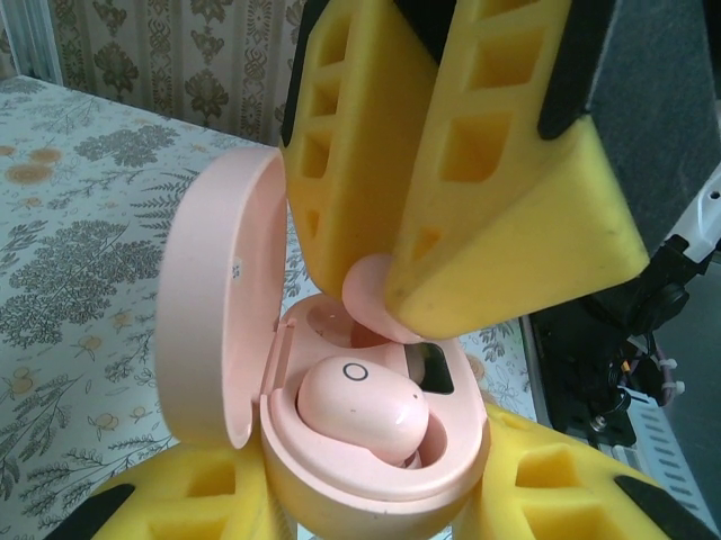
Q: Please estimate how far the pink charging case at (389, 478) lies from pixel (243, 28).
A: 26.3 inches.
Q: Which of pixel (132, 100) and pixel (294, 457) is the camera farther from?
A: Pixel (132, 100).
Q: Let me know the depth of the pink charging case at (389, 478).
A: 2.4 inches.
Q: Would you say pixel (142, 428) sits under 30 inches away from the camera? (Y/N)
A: Y.
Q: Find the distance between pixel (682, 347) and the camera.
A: 19.4 inches.
